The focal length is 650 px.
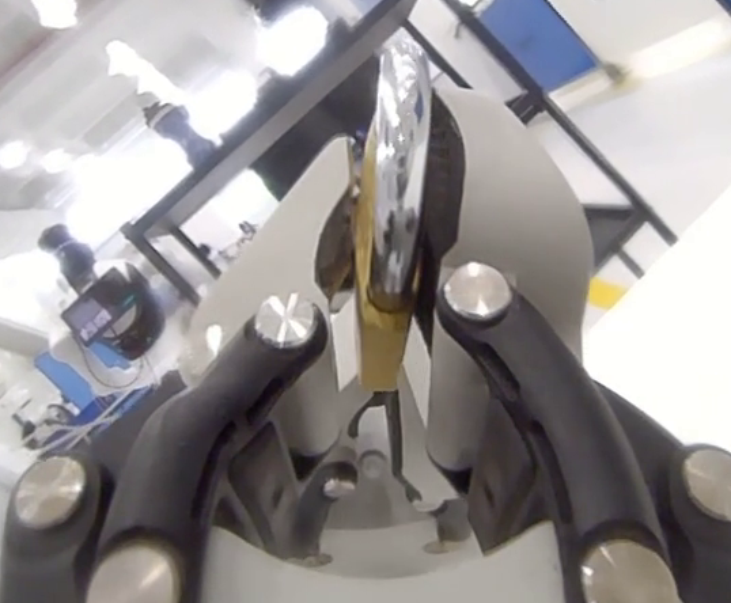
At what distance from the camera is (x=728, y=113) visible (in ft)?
7.748

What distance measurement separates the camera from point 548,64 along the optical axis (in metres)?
4.190

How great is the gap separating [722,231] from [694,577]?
60.1cm

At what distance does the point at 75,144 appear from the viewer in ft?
19.709

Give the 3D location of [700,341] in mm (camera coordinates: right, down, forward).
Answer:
(259, 33, 505)

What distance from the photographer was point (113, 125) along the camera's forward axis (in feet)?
19.689

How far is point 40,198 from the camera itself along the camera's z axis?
244.70 inches

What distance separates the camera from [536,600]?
0.234ft

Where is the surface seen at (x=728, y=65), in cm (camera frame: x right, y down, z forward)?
(163.1, -102.3, 266.3)

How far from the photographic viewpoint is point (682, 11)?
9.918ft

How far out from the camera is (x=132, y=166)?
6107mm

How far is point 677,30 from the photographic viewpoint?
125.16 inches

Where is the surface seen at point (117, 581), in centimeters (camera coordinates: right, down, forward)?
(-2.4, 2.7, 7.2)
